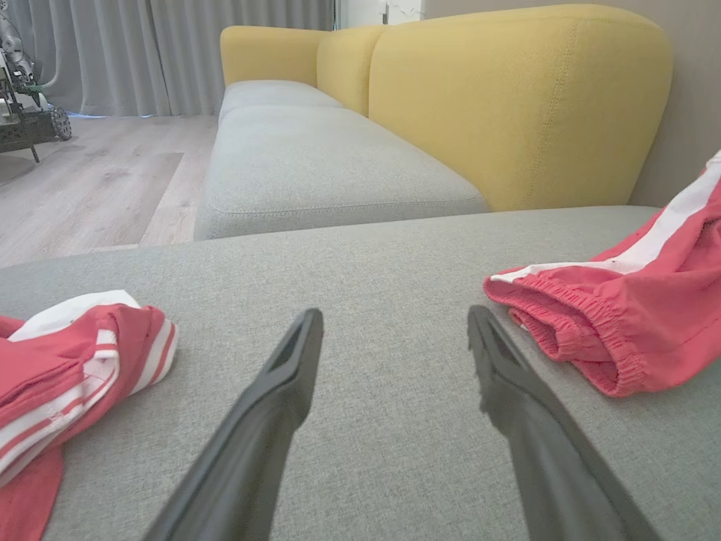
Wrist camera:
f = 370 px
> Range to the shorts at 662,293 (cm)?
Its depth is about 24.4 centimeters.
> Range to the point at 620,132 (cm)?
Close to 64.6 centimeters.
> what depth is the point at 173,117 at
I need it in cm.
Estimated at 311.3 centimeters.
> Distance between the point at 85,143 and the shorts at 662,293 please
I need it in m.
2.976 meters
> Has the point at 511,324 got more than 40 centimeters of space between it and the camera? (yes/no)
no
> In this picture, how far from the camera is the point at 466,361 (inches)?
Roughly 10.4 inches.
